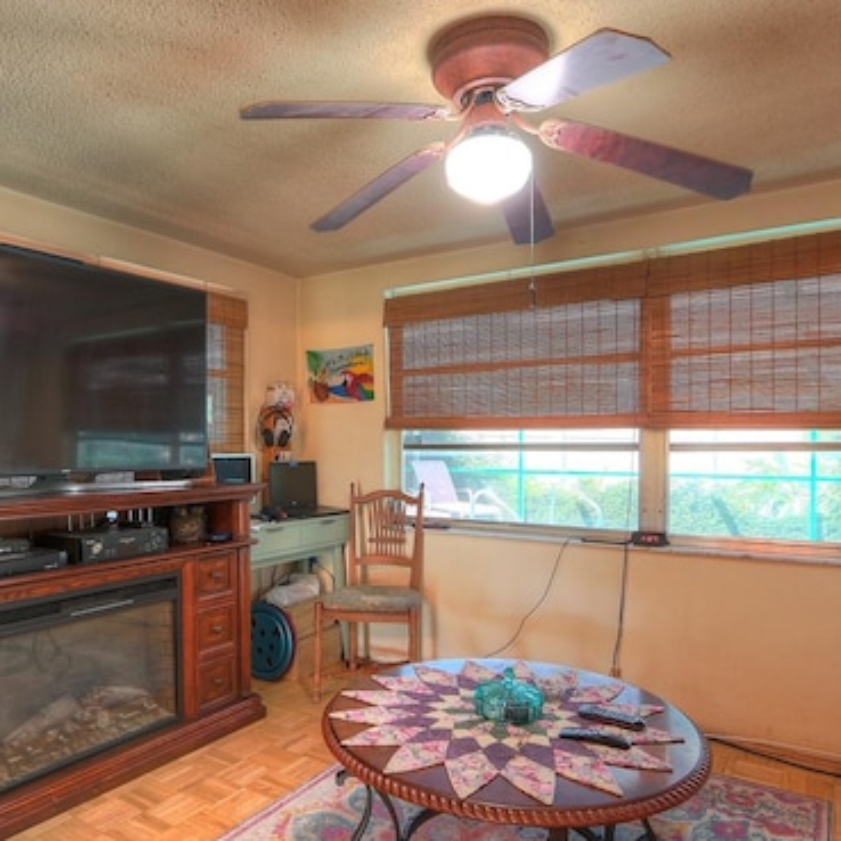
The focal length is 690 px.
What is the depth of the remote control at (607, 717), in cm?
193.6
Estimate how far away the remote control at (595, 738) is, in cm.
181.4
